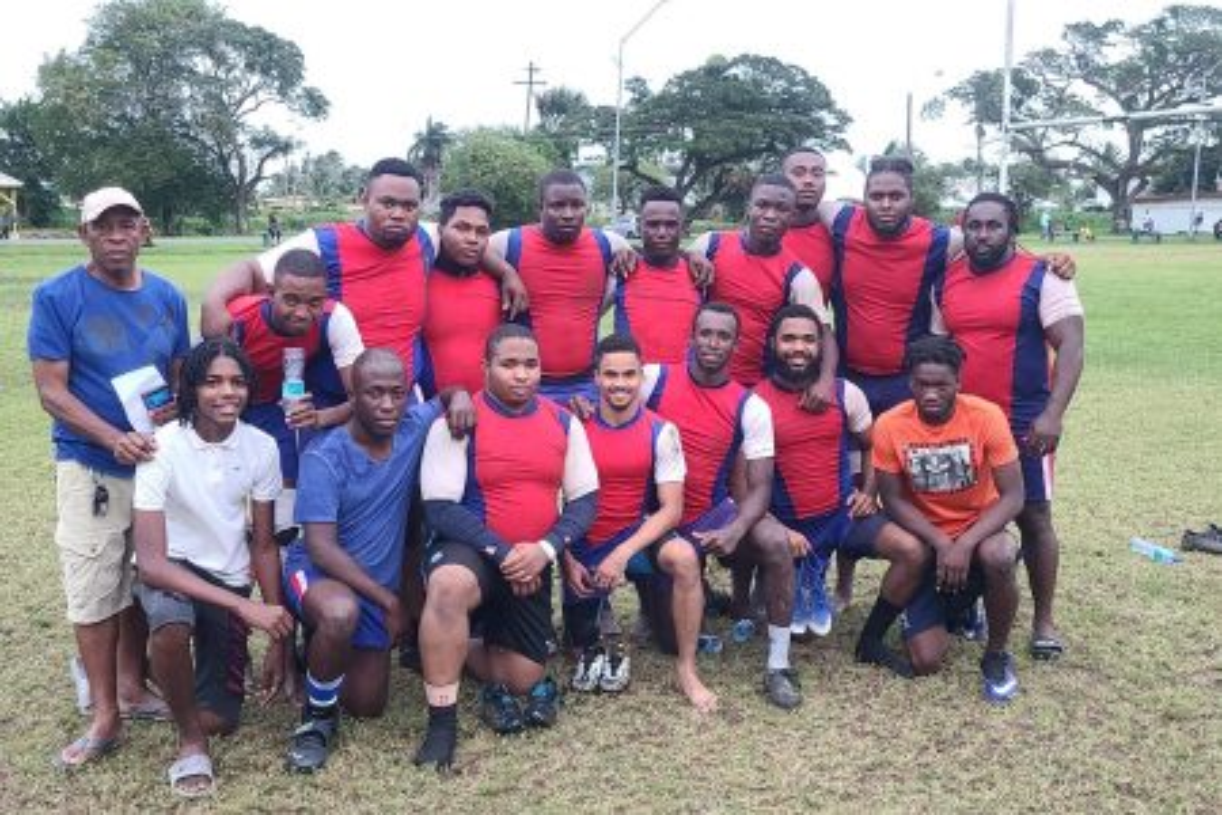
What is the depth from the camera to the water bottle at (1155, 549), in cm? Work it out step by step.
Opposite edges: (1129, 543), (1180, 561)
Physical span parallel to the image plane ≈ 31.0 cm
Span in the image = √((1180 - 1129)² + (561 - 543)²) = 54 px
Focal length ≈ 1150 px
Distance from the camera = focal length × physical span / span in the image = 1150 × 31.0 / 54 = 660.2 cm
